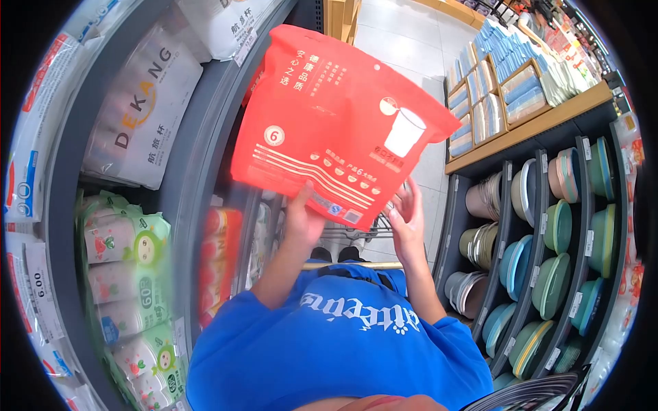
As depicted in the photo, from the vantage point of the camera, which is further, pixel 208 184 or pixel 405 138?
pixel 208 184

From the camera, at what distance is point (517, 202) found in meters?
0.871

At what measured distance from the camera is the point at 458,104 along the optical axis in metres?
1.464

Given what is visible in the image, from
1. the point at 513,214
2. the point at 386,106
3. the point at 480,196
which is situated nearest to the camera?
the point at 386,106

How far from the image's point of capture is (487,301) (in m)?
0.950

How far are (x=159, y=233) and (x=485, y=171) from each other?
179.6 centimetres

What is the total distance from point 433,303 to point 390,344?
7.08 inches

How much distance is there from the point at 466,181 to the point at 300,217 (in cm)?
170.8

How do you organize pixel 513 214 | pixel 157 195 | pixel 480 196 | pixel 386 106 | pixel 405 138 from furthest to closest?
pixel 480 196
pixel 513 214
pixel 157 195
pixel 405 138
pixel 386 106

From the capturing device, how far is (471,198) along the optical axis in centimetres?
142.7

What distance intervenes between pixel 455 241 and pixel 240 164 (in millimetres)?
1761

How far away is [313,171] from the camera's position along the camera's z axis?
33.1 centimetres

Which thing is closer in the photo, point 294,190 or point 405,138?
point 405,138

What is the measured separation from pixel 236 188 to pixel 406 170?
0.518 m

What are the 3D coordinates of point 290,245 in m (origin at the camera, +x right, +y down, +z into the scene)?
(-0.068, 0.059, 0.387)

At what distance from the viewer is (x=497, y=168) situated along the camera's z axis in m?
1.082

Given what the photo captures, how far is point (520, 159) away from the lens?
822mm

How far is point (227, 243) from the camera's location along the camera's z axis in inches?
21.25

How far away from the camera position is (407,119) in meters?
0.279

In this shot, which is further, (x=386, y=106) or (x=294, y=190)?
(x=294, y=190)

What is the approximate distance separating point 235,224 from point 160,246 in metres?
0.297

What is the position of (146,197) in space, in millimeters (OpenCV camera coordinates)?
(-393, -34, 335)

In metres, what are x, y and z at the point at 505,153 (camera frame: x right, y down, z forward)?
(1.135, -0.384, 0.942)
